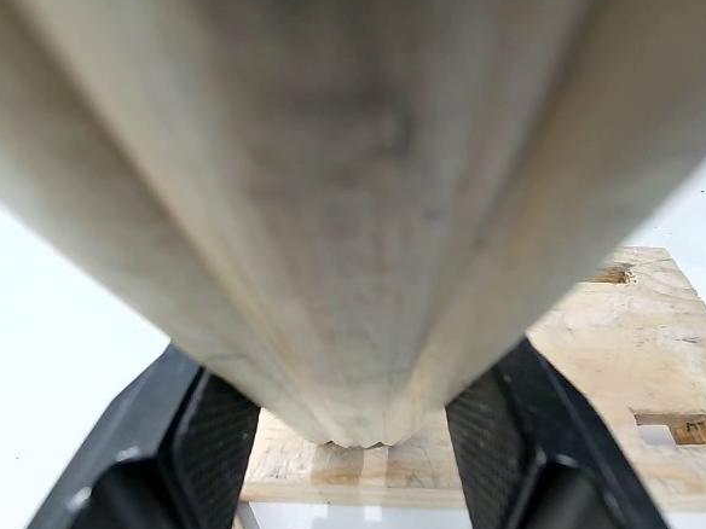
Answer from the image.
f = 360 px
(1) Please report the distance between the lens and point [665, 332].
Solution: 12.8 cm.
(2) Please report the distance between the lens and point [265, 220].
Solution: 3.9 cm.
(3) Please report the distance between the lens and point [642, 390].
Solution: 11.3 cm.
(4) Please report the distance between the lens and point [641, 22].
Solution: 2.9 cm.
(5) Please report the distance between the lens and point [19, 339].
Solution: 18.6 cm.
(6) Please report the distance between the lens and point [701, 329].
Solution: 12.8 cm.
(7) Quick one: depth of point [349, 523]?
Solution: 11.3 cm.
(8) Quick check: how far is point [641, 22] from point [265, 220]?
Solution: 3.7 cm.
